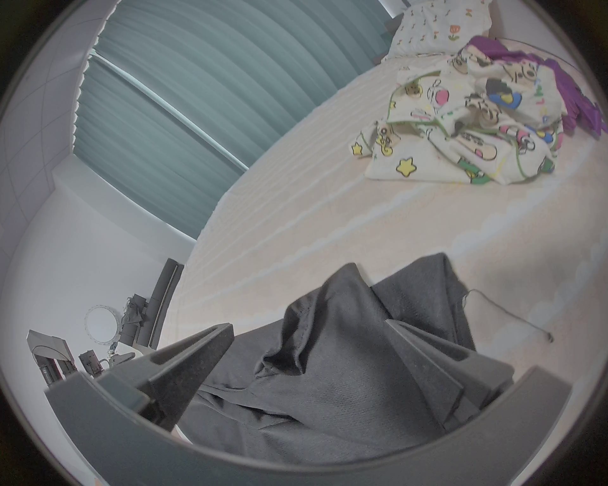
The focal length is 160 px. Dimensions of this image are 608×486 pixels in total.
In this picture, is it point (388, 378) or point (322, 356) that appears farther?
point (322, 356)

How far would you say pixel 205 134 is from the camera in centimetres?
118.1

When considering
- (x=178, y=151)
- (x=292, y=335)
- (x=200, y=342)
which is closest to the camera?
(x=200, y=342)

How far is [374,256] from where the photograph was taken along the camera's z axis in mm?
149

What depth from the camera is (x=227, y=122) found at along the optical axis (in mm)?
1123

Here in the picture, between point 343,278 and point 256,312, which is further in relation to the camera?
point 256,312

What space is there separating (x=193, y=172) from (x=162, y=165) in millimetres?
397

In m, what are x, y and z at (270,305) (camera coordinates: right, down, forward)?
(-0.045, 0.086, 0.213)

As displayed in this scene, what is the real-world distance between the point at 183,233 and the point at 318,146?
8.666ft

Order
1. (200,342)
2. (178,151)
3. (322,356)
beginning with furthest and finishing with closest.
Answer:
(178,151) > (322,356) > (200,342)

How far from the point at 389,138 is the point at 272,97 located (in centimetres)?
134.0

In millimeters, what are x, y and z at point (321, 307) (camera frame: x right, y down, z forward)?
(16, 61, 147)

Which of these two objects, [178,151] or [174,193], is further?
[174,193]

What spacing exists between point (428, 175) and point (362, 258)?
4.41 inches

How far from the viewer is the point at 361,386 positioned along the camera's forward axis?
3.60 inches

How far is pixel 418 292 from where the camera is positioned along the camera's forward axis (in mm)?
98

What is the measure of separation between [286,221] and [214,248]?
0.445 m

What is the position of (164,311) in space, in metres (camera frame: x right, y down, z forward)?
(-1.698, 0.836, 1.538)

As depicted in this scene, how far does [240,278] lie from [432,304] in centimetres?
31.2

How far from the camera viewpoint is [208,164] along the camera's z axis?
1411 millimetres

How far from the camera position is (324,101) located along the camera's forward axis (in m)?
1.039

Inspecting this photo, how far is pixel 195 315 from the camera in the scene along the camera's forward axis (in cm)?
40.5

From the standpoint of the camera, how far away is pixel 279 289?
0.218 meters
